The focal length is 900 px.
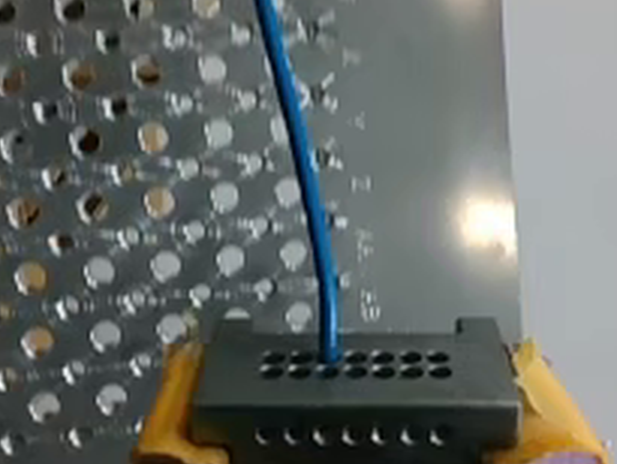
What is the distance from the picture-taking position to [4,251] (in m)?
0.28

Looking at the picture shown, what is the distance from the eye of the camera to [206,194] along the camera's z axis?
0.28 meters

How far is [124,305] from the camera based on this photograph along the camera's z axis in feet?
0.92

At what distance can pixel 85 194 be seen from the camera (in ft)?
0.91

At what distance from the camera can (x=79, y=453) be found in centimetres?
28.2

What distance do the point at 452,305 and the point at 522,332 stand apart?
0.99 inches

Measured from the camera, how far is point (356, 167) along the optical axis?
28.5cm

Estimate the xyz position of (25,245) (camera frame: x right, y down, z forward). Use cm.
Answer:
(-8.5, 0.4, 27.7)

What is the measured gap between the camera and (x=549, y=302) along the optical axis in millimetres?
302

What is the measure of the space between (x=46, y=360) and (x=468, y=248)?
0.446ft

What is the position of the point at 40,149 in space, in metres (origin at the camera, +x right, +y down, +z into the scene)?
(-0.080, -0.025, 0.276)

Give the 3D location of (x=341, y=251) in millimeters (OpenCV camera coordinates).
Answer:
(11, 6, 287)

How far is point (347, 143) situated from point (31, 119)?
0.10 metres

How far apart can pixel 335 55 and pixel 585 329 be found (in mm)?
124

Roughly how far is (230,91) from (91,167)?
0.05m

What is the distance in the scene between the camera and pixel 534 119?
295 mm

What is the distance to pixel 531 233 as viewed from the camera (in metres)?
0.30

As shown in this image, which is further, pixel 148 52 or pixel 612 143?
pixel 612 143

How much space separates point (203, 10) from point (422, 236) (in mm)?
98
